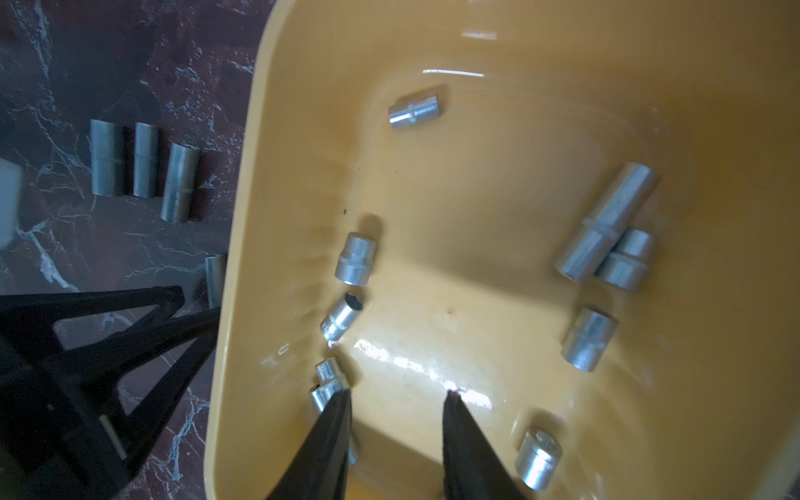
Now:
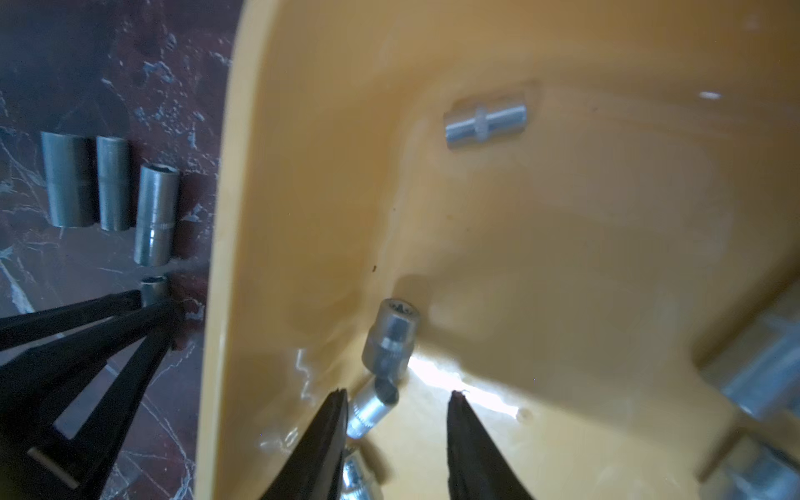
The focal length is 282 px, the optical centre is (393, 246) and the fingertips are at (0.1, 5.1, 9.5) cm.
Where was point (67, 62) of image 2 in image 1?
[112, 68]
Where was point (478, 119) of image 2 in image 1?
[409, 110]
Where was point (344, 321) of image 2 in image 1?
[321, 252]
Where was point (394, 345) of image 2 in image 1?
[359, 259]
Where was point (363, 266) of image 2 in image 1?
[336, 209]
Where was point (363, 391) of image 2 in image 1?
[337, 306]
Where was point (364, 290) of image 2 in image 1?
[336, 228]
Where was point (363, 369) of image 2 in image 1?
[336, 288]
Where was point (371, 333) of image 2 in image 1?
[342, 255]
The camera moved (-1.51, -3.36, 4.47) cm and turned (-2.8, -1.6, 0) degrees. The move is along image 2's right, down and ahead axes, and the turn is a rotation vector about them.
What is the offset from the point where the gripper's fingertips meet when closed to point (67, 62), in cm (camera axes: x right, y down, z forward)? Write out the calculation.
In image 1: (112, 68)
Lens distortion: small
Without the rotation = (112, 68) rotated by (2.8, 1.6, 0) degrees = (119, 53)
Disparity in x = 119 - 67 = 52 px
Pixels from centre = 119 - 393 = -274 px
Depth = (focal length * move right - pixels from centre * move ahead) / disparity = (282 * (-1.51) - (-274) * 4.47) / 52 = (-425.82 - (-1224.78)) / 52 = 798.96 / 52 = 15.4 cm
Right of the camera: about -18.0 cm
Down from the camera: about -9.4 cm
From the fingertips = (right, down, depth) - fingertips = (-18.0, -9.4, 15.4) - (0.1, 5.1, 9.5) = (-18.1, -14.5, 5.9) cm
Between the fingers? no
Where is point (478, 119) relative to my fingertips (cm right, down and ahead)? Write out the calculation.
In image 1: (409, 110)
Lens distortion: small
Without the rotation = (409, 110) rotated by (2.8, 1.6, 0) degrees = (417, 92)
Disparity in x = 417 - 478 = -61 px
Pixels from centre = 417 - 393 = 24 px
Depth = (focal length * move right - pixels from centre * move ahead) / disparity = (282 * (-1.51) - 24 * 4.47) / (-61) = (-425.82 - 107.28) / (-61) = -533.1 / (-61) = 8.7 cm
Right of the camera: about 2.6 cm
Down from the camera: about -3.7 cm
From the fingertips = (right, down, depth) - fingertips = (2.6, -3.7, 8.7) - (0.1, 5.1, 9.5) = (2.5, -8.8, -0.8) cm
Between the fingers? no
